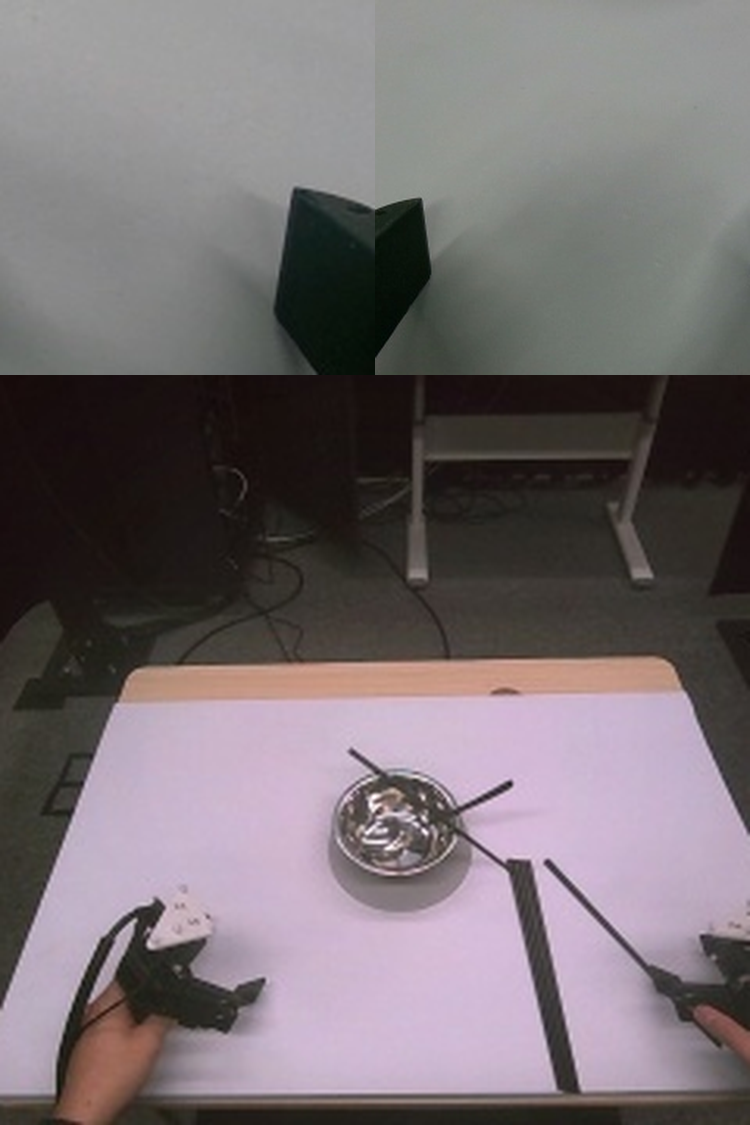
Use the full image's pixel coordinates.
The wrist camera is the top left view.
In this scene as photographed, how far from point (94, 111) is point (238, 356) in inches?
2.14

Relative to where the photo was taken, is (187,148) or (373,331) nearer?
(373,331)

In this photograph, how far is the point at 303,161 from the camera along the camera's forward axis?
5.21 inches

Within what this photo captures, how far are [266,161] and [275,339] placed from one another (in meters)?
0.035

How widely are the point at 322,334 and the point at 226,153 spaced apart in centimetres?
4.9

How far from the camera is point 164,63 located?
13.4cm

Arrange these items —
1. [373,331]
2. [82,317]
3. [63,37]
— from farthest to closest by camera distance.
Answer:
[63,37]
[82,317]
[373,331]

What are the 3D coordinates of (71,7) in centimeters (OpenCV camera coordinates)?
(-2.5, -4.0, 13.4)

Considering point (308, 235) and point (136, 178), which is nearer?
point (308, 235)

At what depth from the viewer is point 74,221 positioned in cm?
11.5

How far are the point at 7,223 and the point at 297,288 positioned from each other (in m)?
0.052

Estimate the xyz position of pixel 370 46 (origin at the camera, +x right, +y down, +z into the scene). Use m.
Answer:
(0.039, -0.031, 0.148)

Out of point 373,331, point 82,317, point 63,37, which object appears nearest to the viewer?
point 373,331

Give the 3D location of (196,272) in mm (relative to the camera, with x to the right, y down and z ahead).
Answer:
(1, 16, 117)

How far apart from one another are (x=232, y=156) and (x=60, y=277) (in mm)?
43

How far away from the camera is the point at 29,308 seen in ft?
0.351

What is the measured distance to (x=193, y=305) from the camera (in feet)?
0.377

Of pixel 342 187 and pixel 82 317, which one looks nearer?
pixel 82 317

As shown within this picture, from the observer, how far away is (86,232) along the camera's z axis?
115 millimetres

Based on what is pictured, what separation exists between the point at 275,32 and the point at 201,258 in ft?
0.185

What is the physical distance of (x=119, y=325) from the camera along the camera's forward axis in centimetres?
11.0

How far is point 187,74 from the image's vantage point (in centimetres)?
13.4

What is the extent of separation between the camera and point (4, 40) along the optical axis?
12.7 centimetres
